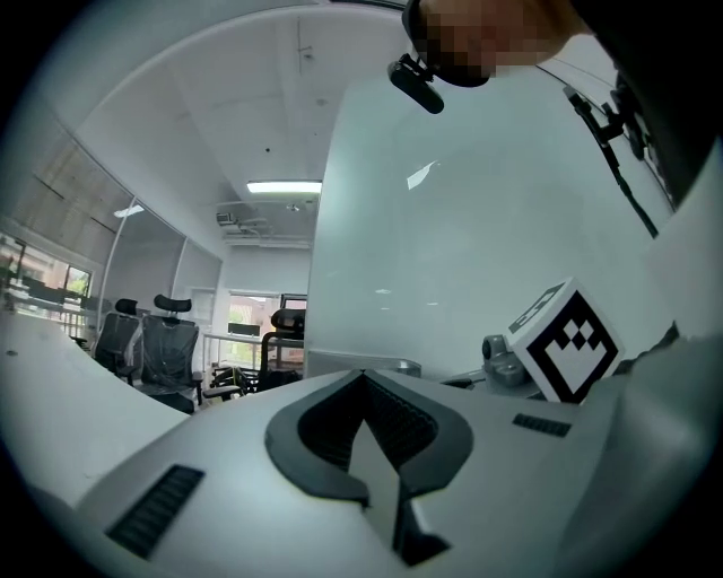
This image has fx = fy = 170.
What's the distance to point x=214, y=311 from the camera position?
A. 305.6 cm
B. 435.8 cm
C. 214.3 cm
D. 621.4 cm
A.
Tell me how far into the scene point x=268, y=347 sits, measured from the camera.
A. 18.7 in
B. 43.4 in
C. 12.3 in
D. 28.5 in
B.
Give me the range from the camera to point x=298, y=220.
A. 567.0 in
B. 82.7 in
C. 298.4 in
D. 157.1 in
D.
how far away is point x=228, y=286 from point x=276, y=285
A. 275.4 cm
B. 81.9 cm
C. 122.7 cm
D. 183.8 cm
C.
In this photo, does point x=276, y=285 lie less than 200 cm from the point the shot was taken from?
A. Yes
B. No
B.
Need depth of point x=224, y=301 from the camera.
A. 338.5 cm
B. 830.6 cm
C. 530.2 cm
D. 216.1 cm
A.
